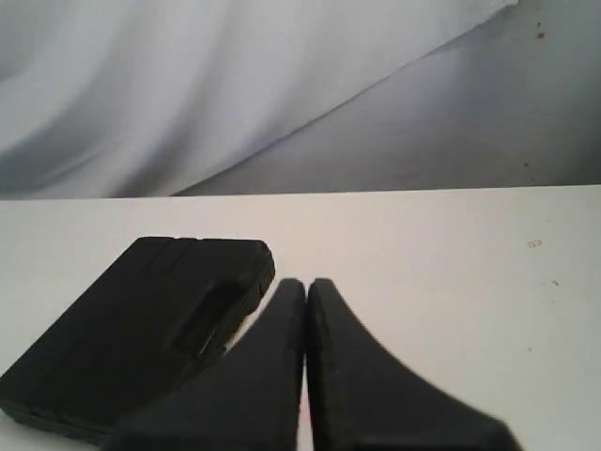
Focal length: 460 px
> Report the depth value at the case at (x=142, y=329). Use meters. No need to be exact. Return JSON.
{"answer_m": 0.51}
> Give an estimate of the distance between the case at (x=142, y=329) and pixel (x=237, y=189). Use meters. No need to be exact. Return JSON.
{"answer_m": 0.65}
> Compared with pixel (x=451, y=321), is pixel (x=237, y=17) closer to the camera? Return JSON.
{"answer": false}
> Report the point-to-point distance between pixel (x=286, y=101) and pixel (x=390, y=138). Use meters. No need to be exact. Return JSON.
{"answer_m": 0.23}
> Looking at this photo, what's the depth of pixel (x=569, y=111) (meters)? No need to be exact. Return JSON.
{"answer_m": 0.83}
